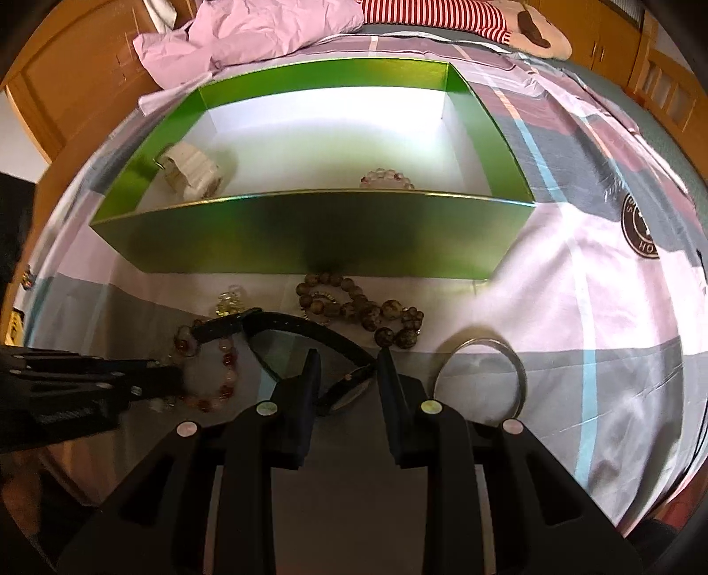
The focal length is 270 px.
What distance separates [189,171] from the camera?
168mm

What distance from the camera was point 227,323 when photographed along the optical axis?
147 millimetres

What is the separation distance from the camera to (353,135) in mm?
239

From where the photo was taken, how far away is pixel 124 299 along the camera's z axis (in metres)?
0.179

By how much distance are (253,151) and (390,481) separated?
297 millimetres

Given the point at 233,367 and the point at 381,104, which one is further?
the point at 381,104

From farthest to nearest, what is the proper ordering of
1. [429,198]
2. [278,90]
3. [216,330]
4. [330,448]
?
[278,90], [216,330], [330,448], [429,198]

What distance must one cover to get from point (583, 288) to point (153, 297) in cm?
33.8

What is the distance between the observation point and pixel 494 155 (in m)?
0.134

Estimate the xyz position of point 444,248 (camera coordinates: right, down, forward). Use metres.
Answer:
(0.050, -0.021, 0.136)

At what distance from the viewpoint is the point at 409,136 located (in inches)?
9.17

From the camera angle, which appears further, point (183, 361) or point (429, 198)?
point (183, 361)

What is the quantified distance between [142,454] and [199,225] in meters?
0.165

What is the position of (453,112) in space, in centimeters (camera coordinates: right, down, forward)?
(9.7, -16.5, 20.3)

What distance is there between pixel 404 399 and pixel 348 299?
9.0 centimetres

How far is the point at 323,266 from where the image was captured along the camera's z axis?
6.37 inches

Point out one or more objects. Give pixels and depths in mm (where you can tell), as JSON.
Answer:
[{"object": "striped plush toy", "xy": [486, 17]}, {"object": "black watch", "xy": [309, 332], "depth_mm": 151}, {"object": "red-and-cream bead bracelet", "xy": [221, 367]}, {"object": "pale bead bracelet", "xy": [387, 178]}, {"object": "silver bangle", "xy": [482, 376]}, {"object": "green box", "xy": [309, 230], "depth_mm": 131}]

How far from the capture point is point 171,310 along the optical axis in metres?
0.171
